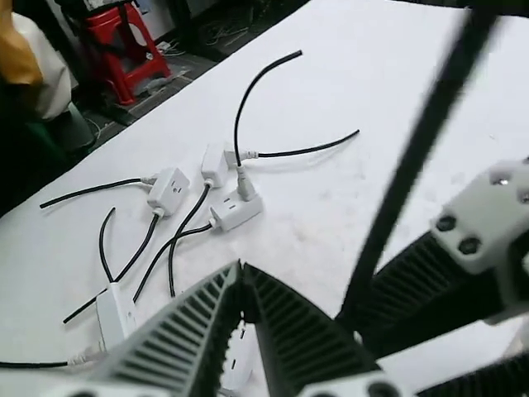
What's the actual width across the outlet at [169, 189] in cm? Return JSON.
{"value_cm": 3.4}

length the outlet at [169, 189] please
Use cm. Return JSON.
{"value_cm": 4.9}

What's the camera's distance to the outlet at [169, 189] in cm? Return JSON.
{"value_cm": 39.6}

